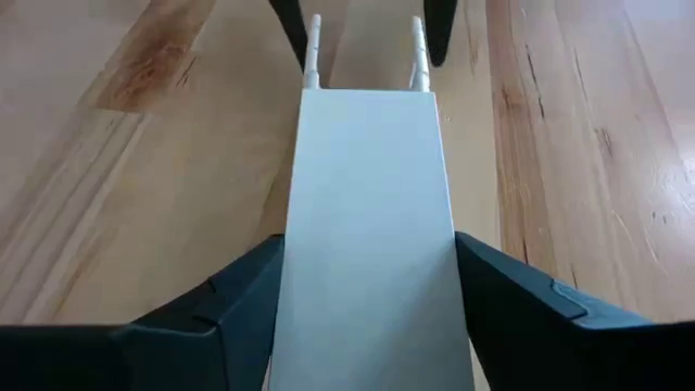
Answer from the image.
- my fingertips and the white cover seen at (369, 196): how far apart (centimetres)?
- 2.0 centimetres.
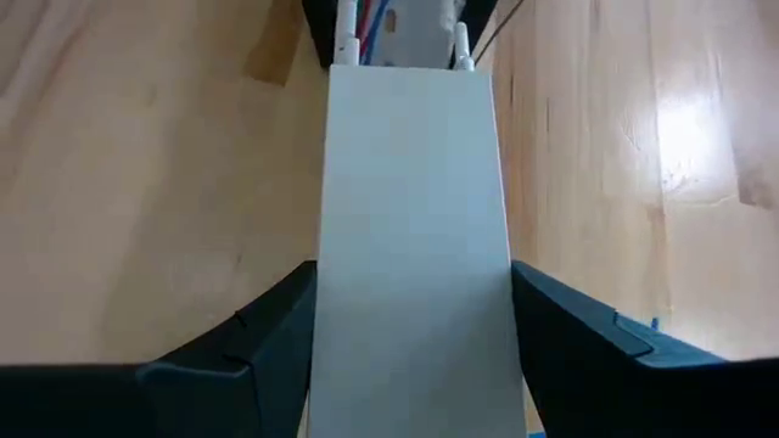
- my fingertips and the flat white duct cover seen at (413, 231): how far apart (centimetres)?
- 2.3 centimetres.
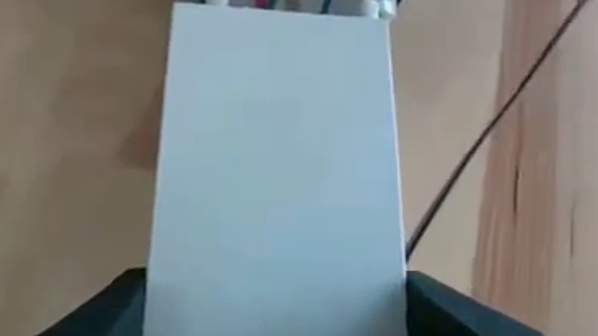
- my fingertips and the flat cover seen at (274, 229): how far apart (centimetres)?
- 2.3 centimetres.
